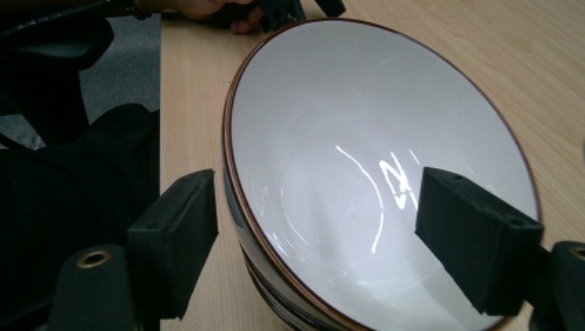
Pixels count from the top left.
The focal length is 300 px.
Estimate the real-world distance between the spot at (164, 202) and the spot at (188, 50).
11.7 in.

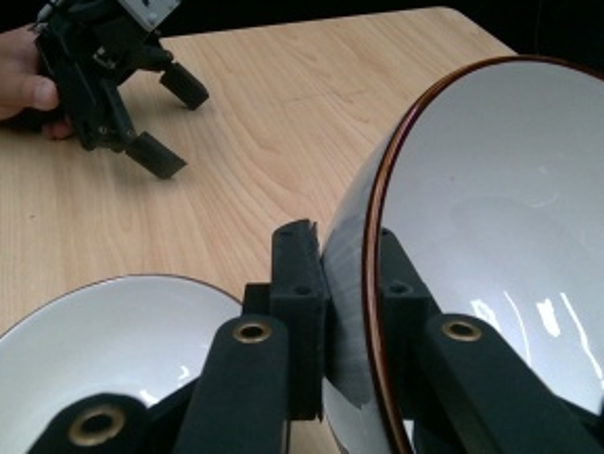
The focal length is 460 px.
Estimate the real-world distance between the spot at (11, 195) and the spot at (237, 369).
13.2 in.

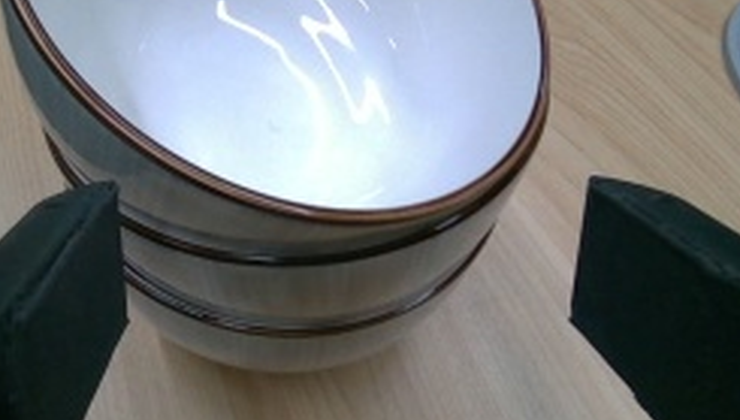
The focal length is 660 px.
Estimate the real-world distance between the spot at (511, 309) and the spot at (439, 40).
4.1 in.

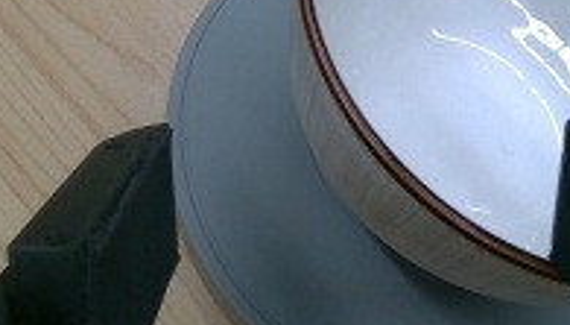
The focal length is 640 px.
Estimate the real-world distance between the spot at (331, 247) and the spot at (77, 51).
3.6 in.

